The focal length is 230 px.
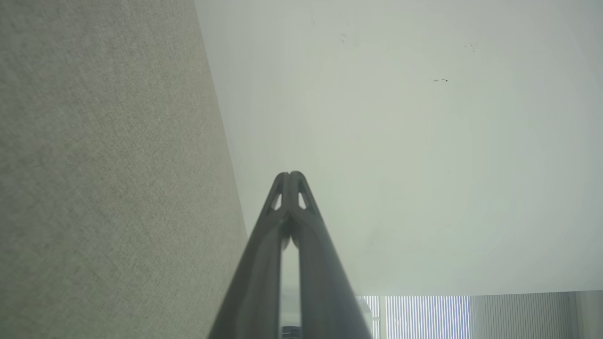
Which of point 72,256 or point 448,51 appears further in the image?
point 448,51

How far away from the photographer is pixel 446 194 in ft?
2.68

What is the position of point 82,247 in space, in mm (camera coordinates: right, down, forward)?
(-143, 56, 145)

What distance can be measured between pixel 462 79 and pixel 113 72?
2.316 ft

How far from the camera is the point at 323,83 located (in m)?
0.59

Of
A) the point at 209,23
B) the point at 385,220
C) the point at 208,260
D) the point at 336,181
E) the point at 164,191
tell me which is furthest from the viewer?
the point at 385,220

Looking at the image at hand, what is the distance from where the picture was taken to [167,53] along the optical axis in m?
0.24

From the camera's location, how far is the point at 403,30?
51.7 centimetres

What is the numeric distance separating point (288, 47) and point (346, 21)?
14.3 centimetres

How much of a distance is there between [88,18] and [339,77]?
1.687ft

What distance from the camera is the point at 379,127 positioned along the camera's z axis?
665 millimetres

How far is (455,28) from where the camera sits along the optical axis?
1.669ft

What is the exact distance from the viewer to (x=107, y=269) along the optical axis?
0.16 metres

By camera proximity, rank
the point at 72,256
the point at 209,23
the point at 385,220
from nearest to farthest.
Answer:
the point at 72,256 < the point at 209,23 < the point at 385,220

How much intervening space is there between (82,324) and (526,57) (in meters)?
0.89

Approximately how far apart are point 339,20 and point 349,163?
404 millimetres

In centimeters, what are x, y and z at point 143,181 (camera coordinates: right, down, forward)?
(-13.8, 1.7, 20.0)

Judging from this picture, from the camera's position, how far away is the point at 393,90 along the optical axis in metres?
0.60

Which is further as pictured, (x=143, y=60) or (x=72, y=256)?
(x=143, y=60)

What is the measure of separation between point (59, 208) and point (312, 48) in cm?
53.7

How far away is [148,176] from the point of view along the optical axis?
0.675 feet

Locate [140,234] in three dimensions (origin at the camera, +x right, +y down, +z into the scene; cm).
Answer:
(-13.8, 6.3, 19.6)
